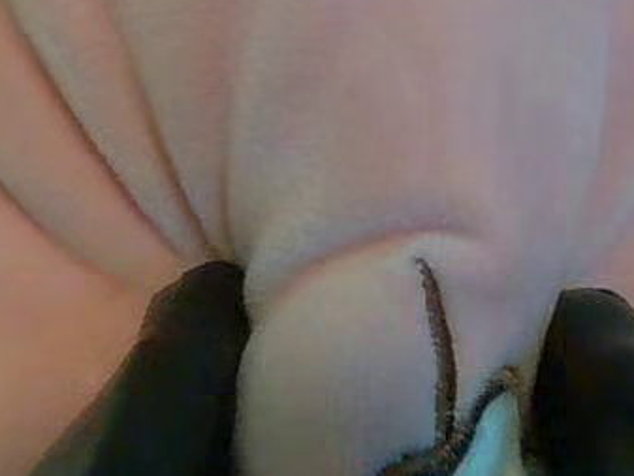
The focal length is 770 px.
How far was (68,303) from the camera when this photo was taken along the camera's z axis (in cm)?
9.9

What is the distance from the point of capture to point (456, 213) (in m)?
0.07

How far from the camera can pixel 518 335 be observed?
7.6 cm

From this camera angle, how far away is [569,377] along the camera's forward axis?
0.07m

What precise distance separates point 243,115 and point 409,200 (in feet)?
0.07

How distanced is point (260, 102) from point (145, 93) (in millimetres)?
17

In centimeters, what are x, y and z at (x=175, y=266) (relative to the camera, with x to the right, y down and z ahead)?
(-1.8, 0.4, 9.7)

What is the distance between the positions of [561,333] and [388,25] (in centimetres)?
3.5

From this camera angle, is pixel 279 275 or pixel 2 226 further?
pixel 2 226

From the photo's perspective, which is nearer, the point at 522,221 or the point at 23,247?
the point at 522,221

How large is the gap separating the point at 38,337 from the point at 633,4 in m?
0.09

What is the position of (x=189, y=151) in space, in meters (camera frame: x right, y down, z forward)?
(-0.014, -0.010, 0.088)

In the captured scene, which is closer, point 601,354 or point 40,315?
point 601,354

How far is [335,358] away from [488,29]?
0.04m

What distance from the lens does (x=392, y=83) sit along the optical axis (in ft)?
0.25

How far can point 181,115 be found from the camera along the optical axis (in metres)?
0.09

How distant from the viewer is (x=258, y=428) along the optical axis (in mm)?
70

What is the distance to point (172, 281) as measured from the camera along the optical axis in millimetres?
97

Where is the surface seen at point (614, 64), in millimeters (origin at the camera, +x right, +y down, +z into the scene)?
(37, -21, 94)

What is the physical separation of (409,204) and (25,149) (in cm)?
5.3

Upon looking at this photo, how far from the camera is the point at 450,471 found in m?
0.07
